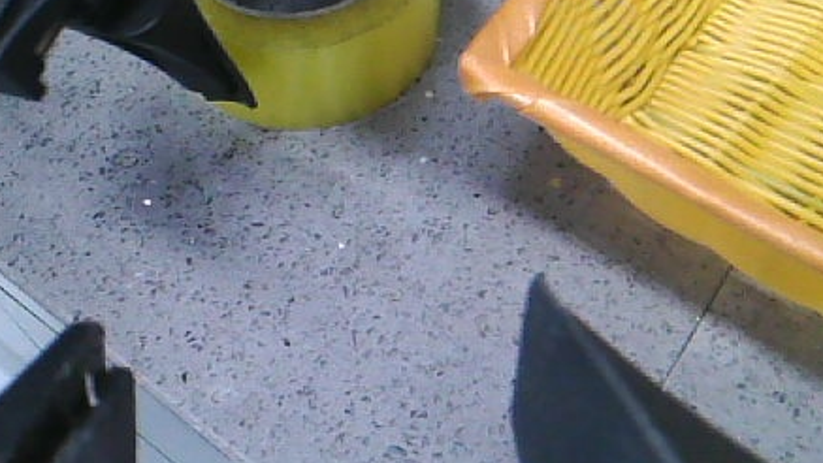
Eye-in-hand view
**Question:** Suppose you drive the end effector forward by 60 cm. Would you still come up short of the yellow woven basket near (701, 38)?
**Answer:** No

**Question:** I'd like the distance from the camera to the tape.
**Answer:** 32.2 cm

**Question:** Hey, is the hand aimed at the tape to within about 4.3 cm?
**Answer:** Yes

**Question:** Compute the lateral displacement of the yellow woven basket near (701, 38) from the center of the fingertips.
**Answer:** Right: 14.3 cm

